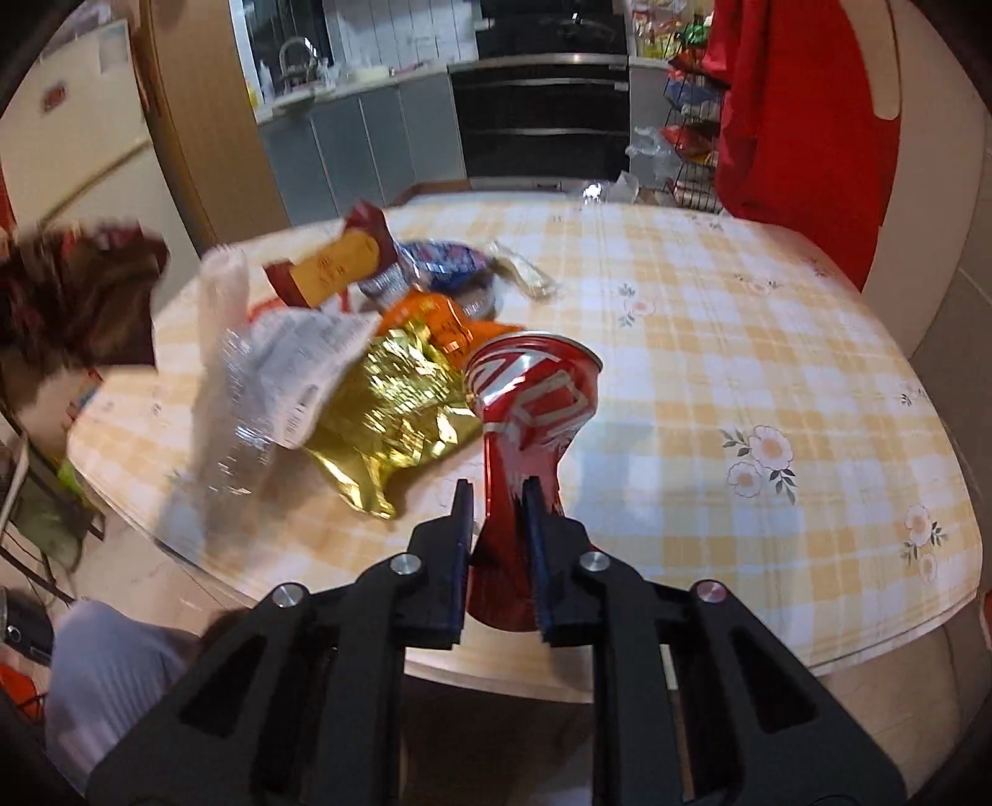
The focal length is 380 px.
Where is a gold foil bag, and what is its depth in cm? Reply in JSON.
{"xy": [397, 412], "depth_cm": 24.5}
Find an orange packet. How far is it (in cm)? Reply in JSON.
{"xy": [456, 334], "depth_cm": 30.1}
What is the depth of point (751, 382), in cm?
26.3
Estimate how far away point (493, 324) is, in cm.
30.8
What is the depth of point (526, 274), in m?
0.370
